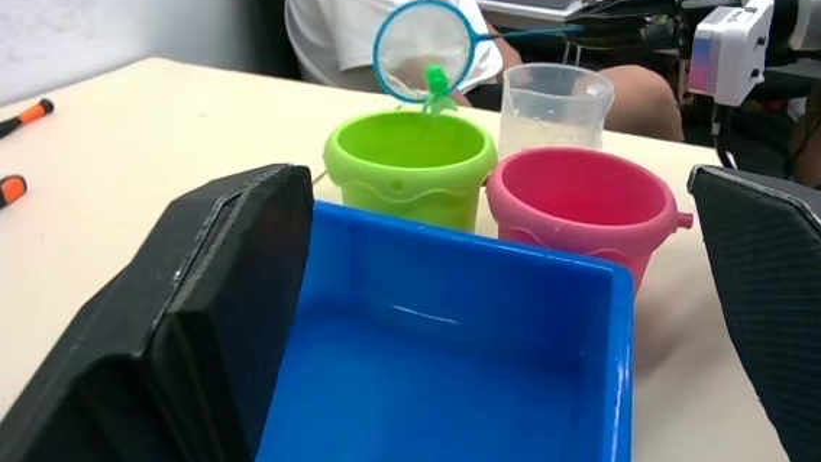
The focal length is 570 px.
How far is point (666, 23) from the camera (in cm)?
33.2
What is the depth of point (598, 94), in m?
0.382
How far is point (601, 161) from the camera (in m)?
0.347
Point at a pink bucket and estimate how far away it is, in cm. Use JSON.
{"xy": [571, 199], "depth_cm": 37.1}
